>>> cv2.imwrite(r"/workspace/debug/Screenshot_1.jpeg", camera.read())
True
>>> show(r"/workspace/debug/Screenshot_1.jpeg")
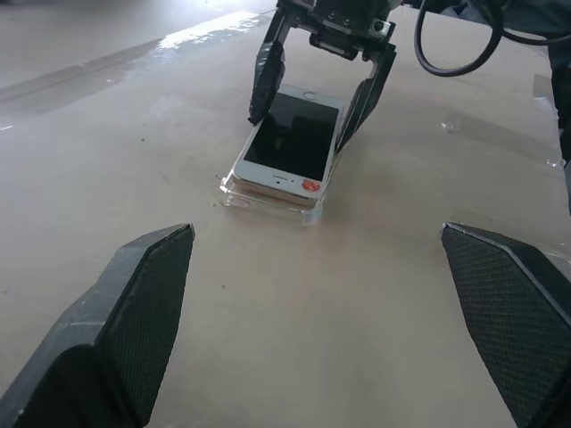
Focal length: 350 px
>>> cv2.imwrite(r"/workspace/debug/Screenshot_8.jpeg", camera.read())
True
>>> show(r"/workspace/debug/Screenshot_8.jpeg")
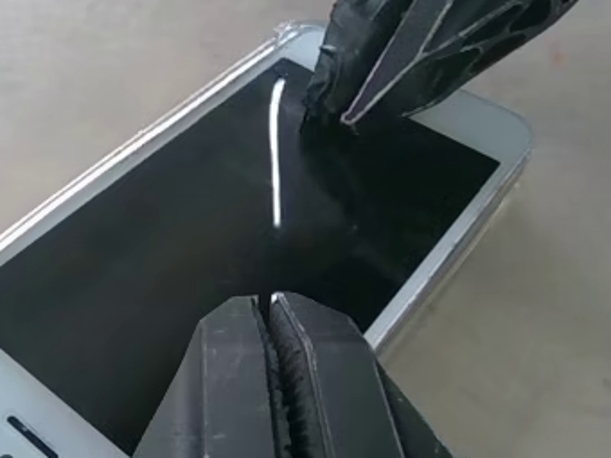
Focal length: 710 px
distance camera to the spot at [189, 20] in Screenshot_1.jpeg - 0.422 m
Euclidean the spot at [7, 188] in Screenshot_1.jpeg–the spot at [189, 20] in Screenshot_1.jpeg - 0.328 m
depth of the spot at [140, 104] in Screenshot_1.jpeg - 0.261 m
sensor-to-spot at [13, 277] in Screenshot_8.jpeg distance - 0.112 m
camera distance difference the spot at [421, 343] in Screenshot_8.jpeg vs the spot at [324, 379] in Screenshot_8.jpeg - 0.065 m
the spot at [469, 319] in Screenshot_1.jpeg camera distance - 0.086 m
